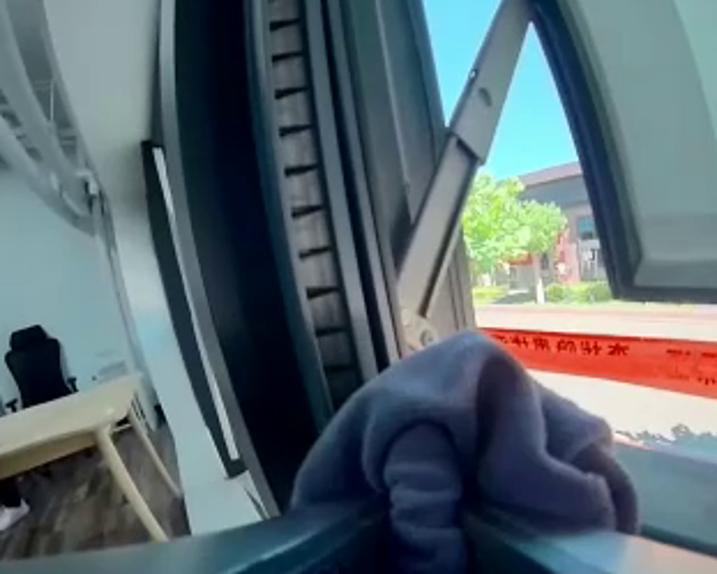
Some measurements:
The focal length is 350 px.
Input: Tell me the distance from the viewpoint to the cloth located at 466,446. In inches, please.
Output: Maybe 3.4 inches.
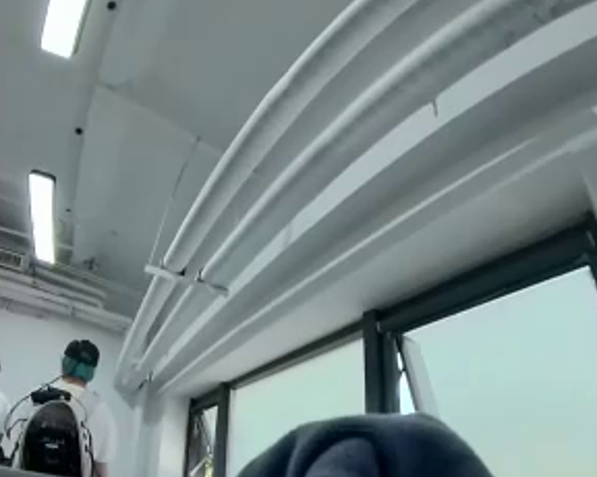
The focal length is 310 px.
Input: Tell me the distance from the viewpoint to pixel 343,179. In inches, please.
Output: Maybe 46.4 inches.
